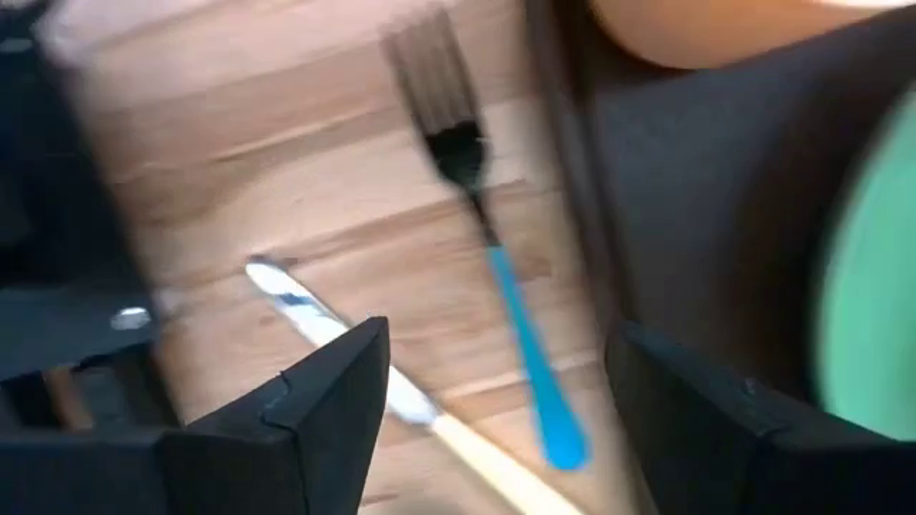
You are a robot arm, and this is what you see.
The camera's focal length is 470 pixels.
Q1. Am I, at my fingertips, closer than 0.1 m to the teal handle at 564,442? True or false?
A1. False

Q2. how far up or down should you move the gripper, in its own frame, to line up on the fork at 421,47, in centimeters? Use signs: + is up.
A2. 7

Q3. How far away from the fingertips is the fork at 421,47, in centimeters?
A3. 13

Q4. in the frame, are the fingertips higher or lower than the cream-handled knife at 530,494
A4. Higher

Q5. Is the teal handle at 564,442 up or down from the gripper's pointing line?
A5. down

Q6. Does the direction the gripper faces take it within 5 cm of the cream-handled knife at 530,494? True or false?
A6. False

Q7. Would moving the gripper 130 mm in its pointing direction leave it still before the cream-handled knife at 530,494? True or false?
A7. False

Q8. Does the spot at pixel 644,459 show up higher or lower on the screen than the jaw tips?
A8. Lower

